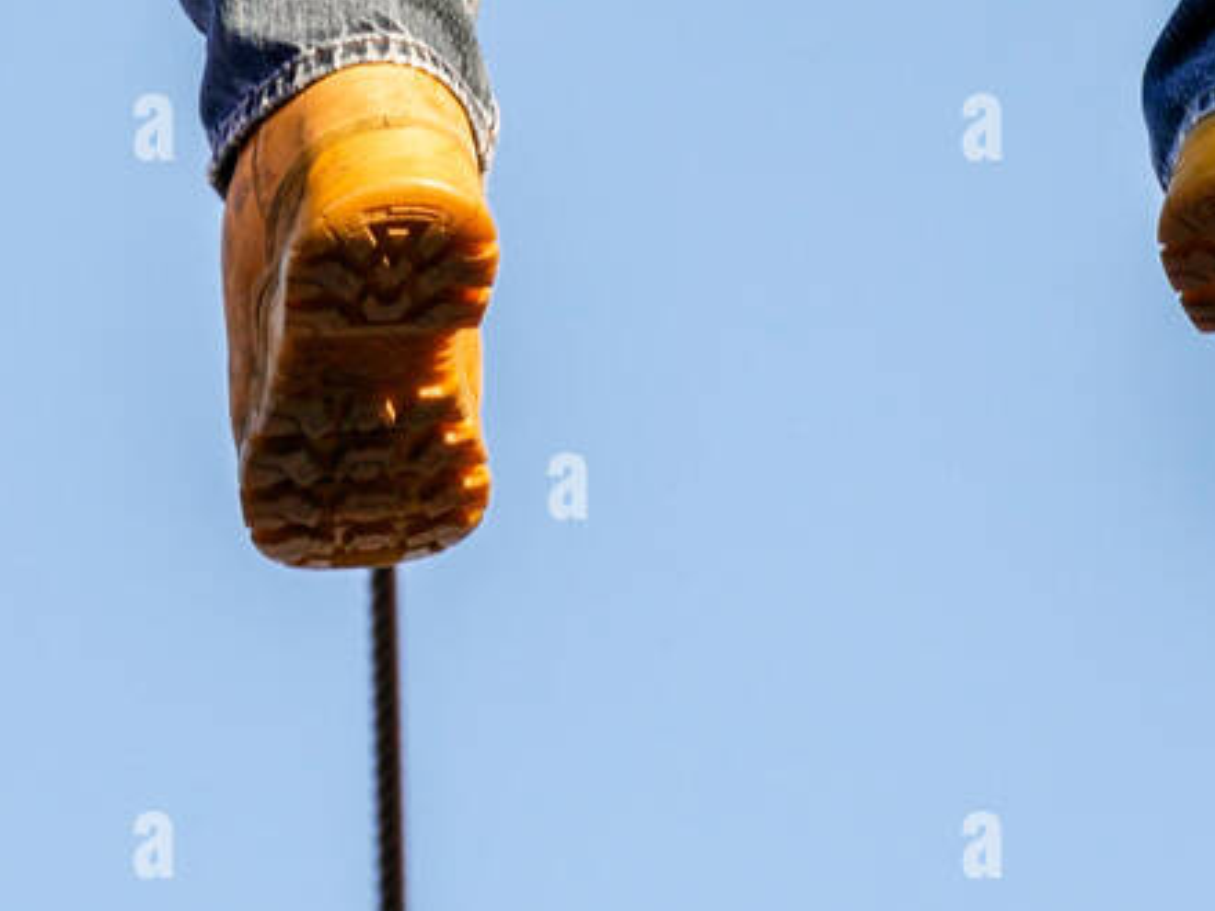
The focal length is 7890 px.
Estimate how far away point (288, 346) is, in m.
3.35
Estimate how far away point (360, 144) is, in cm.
336.3
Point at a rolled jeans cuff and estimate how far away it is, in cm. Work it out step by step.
Location: (335, 64)
Edges: (225, 111), (479, 78)
Size in the image = sqrt((479 - 225)**2 + (111 - 78)**2) = 256 px
Actual size ~ 11.2 cm
Distance from the camera = focal length * actual size / size in the image = 7890 * 11.2 / 256 = 345.2 cm
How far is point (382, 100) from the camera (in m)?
3.40
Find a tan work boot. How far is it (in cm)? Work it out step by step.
Location: (357, 321)
Edges: (354, 561), (360, 67)
Size in the image = sqrt((360 - 354)**2 + (561 - 67)**2) = 494 px
Actual size ~ 21.2 cm
Distance from the camera = focal length * actual size / size in the image = 7890 * 21.2 / 494 = 338.6 cm
